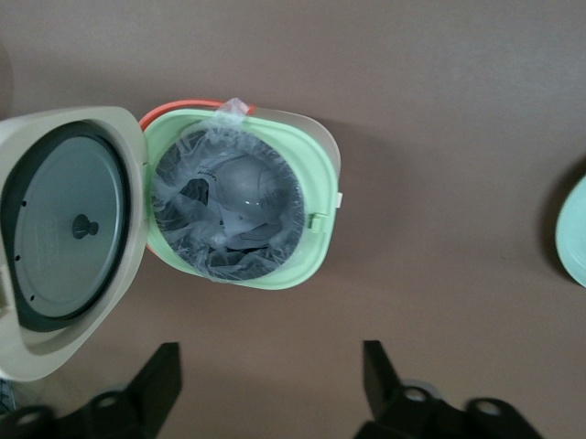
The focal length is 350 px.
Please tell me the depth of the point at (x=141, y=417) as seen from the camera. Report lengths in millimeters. about 105 mm
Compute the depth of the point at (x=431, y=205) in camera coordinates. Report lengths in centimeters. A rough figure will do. about 45 cm
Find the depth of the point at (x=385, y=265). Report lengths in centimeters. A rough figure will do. about 49 cm
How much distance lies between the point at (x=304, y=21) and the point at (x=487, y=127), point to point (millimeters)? about 246 mm
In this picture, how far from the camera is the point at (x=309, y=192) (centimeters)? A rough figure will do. about 29 cm
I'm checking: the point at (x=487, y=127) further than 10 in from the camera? yes
